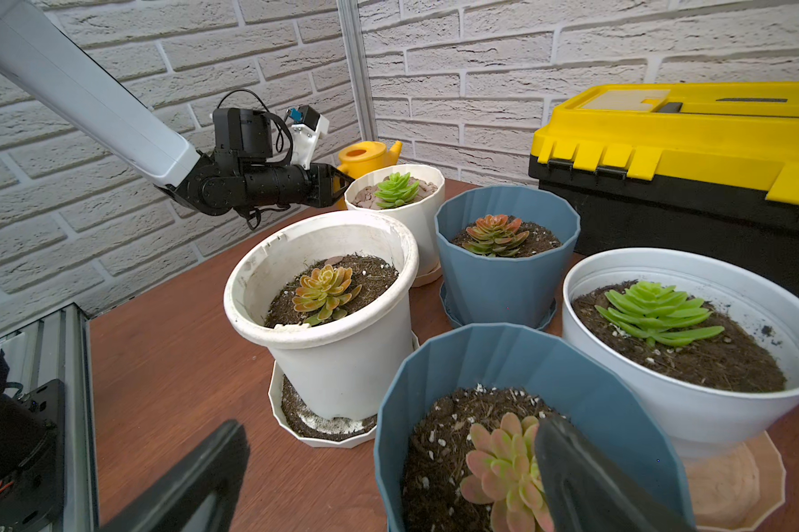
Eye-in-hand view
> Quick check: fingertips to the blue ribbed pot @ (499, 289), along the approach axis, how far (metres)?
0.177 m
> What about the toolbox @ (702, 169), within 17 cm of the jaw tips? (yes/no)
no
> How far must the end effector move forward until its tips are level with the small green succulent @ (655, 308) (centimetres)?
11.4 cm
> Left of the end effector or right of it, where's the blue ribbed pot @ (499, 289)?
right
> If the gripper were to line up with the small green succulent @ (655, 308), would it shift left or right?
right
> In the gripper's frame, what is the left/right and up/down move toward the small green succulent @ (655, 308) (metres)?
right 0.181 m, down 0.032 m
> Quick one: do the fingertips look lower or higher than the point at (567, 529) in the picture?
higher
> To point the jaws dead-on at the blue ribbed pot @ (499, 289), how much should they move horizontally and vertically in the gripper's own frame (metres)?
right 0.096 m, down 0.056 m
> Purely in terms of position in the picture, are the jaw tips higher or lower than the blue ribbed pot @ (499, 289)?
lower
